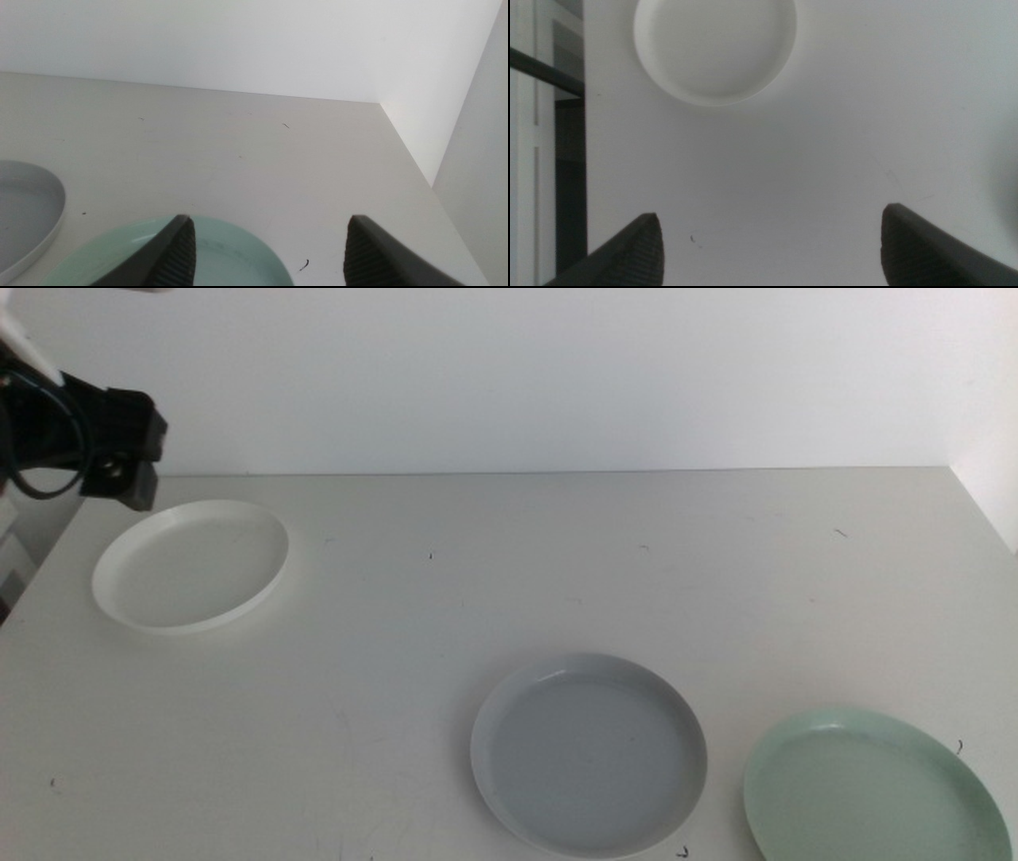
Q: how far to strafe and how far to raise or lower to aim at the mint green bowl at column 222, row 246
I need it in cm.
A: left 3.5; down 12.8
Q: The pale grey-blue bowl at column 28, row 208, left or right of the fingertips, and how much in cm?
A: left 22.6
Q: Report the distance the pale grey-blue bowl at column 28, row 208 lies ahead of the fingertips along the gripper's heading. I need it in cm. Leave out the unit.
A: 20.6
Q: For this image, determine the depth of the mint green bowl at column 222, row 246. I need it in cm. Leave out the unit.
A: 32.1
